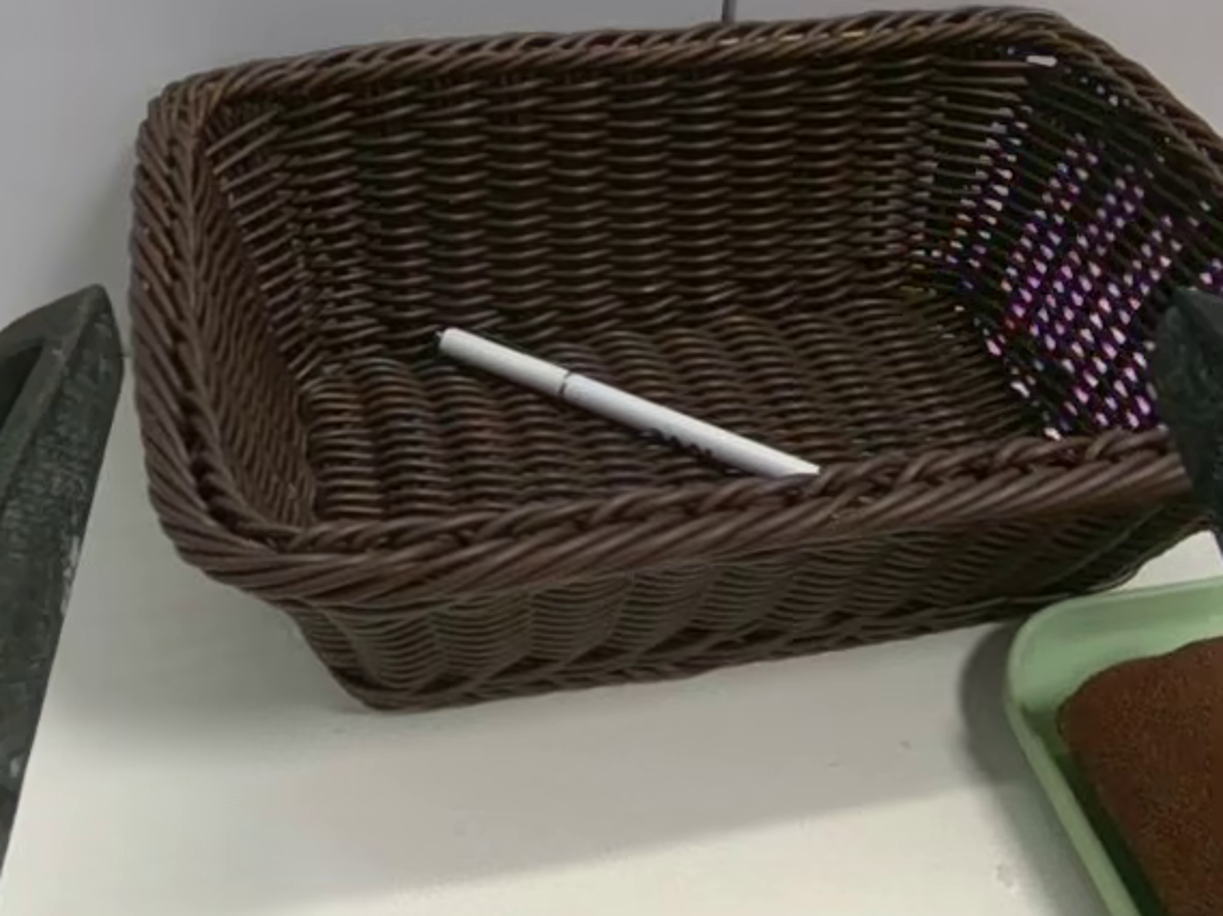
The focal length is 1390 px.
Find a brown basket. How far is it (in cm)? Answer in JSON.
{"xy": [738, 549], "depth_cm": 29.0}
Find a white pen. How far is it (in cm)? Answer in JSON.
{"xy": [620, 405], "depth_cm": 42.9}
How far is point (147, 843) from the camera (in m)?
0.337
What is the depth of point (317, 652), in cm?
34.9
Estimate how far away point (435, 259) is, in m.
0.447
